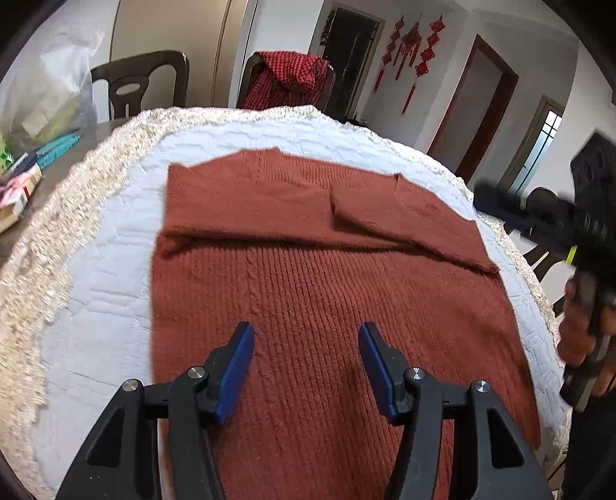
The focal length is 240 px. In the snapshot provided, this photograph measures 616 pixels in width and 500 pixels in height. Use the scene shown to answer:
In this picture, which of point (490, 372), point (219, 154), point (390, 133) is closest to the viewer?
point (490, 372)

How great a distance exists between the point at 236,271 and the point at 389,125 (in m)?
2.947

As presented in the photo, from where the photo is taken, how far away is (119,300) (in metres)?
0.121

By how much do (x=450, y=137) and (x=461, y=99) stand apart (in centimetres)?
53.5

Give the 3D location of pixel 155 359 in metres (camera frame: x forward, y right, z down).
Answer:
(0.102, -0.080, 0.051)

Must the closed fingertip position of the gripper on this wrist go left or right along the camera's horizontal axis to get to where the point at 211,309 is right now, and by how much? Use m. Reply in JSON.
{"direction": "left", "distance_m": 0.054}

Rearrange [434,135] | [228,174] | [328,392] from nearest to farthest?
[328,392]
[228,174]
[434,135]

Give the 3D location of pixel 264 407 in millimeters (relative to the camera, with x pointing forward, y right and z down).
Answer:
(102, -20, 71)

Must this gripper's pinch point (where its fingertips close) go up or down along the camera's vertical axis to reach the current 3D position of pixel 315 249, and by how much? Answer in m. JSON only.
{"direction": "up", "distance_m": 0.047}

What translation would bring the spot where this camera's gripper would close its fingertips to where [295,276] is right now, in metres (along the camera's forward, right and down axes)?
(0.031, -0.006, -0.026)

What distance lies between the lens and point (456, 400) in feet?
0.206

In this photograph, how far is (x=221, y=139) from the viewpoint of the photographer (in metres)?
0.304

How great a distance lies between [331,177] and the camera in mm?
280

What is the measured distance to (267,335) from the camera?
0.424 ft

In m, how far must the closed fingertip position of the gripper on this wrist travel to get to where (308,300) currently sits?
0.023

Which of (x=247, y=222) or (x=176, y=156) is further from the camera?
(x=176, y=156)

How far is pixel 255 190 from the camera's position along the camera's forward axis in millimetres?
218

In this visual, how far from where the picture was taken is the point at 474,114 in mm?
1871

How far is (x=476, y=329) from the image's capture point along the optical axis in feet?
0.547

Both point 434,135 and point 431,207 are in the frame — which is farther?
point 434,135

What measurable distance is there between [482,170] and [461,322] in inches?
121.87

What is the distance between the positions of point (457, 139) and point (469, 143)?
239mm

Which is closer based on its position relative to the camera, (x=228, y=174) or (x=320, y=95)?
(x=228, y=174)

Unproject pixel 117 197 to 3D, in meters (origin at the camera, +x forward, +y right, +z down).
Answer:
(0.179, -0.191, -0.068)

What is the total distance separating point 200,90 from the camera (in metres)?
0.729

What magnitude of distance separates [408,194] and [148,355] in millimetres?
336

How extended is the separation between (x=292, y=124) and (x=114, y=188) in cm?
34.4
